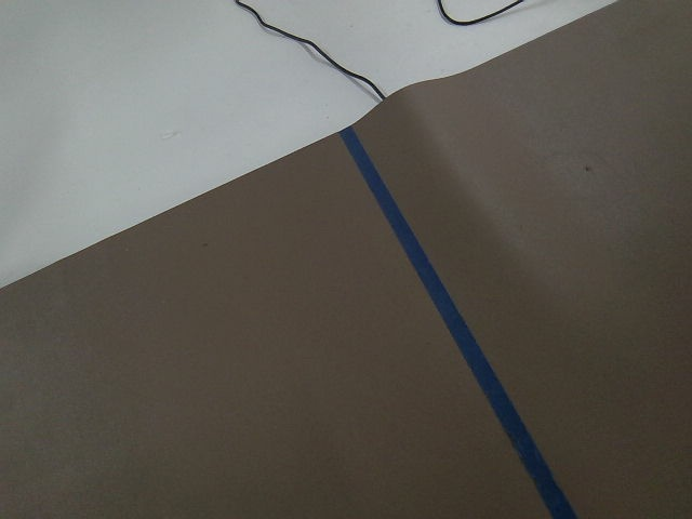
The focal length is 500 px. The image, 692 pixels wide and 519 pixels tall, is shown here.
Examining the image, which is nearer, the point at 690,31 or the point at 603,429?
the point at 603,429

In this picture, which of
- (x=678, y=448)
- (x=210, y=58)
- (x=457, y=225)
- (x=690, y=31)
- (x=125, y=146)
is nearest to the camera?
(x=678, y=448)

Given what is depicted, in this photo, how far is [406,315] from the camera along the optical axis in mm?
295

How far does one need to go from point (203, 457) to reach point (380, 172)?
0.21 metres

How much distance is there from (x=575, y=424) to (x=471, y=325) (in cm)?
7.1

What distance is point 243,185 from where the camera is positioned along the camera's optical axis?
367 mm

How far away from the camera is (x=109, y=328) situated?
13.25 inches

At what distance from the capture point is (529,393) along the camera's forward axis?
26.1cm

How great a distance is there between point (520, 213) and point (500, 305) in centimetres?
6.3

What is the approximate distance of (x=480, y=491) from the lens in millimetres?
246

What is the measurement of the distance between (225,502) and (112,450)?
8.0cm

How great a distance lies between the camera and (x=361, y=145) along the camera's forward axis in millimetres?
359

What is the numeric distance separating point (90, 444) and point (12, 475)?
0.05 m

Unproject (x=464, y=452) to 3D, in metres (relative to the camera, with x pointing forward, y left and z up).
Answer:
(0.255, -0.060, -0.096)

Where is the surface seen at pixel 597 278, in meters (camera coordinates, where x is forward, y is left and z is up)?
(0.281, -0.140, -0.009)

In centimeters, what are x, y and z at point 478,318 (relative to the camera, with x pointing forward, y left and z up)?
(28.5, -7.5, -3.2)

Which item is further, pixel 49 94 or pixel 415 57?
pixel 49 94

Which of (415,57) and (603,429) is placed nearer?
(603,429)

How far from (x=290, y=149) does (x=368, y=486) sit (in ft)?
1.13

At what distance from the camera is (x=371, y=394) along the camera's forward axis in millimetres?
279

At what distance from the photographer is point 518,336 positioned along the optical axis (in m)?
0.28

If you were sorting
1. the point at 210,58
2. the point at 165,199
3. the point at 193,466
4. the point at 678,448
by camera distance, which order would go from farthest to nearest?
the point at 210,58 → the point at 165,199 → the point at 193,466 → the point at 678,448

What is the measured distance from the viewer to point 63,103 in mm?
622
